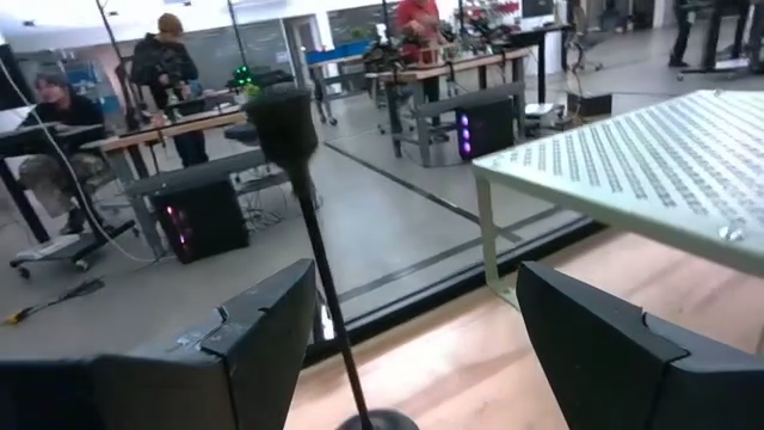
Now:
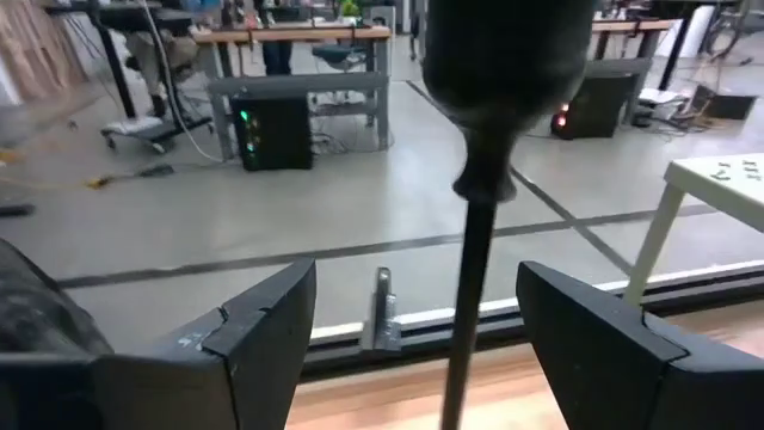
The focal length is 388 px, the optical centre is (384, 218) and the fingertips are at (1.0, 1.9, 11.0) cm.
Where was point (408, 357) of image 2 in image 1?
[346, 344]
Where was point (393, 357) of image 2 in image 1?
[334, 348]
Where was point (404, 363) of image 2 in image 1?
[342, 349]
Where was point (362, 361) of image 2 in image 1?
[309, 355]
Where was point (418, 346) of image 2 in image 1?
[352, 334]
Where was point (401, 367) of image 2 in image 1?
[340, 352]
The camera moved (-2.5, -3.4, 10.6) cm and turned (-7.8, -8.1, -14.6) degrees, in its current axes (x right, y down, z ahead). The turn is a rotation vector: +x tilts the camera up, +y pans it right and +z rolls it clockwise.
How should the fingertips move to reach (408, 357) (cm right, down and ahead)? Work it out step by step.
Same point in image 1: (346, 344)
Lens distortion: small
With the camera's turn undone = (346, 344) rotated by (7.8, 8.1, 14.6) degrees = (378, 281)
Shift in y = 281 - 357 = -76 px
Pixels from centre = 281 - 218 = 63 px
Depth = (focal length · move down - pixels from centre · move ahead) / shift = (388 · (-3.4) - 63 · 10.6) / (-76) = (-1319.2 - 667.8) / (-76) = -1987 / (-76) = 26.1 cm
Right of the camera = (x - centre x) · depth / focal length = (408 - 384) · 26.1 / 388 = 1.6 cm
Down from the camera = (y - centre y) · depth / focal length = (357 - 218) · 26.1 / 388 = 9.4 cm
Offset = (right, down, depth) - fingertips = (1.6, 9.4, 26.1) - (1.0, 1.9, 11.0) = (0.6, 7.5, 15.1) cm
Between the fingers? no
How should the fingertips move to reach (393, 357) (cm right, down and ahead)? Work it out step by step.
Same point in image 1: (334, 348)
Lens distortion: small
With the camera's turn undone = (334, 348) rotated by (7.8, 8.1, 14.6) degrees = (366, 282)
Shift in y = 282 - 357 = -75 px
Pixels from centre = 282 - 218 = 64 px
Depth = (focal length · move down - pixels from centre · move ahead) / shift = (388 · (-3.4) - 64 · 10.6) / (-75) = (-1319.2 - 678.4) / (-75) = -1997.6 / (-75) = 26.6 cm
Right of the camera = (x - centre x) · depth / focal length = (393 - 384) · 26.6 / 388 = 0.6 cm
Down from the camera = (y - centre y) · depth / focal length = (357 - 218) · 26.6 / 388 = 9.5 cm
Offset = (right, down, depth) - fingertips = (0.6, 9.5, 26.6) - (1.0, 1.9, 11.0) = (-0.4, 7.6, 15.6) cm
Between the fingers? no
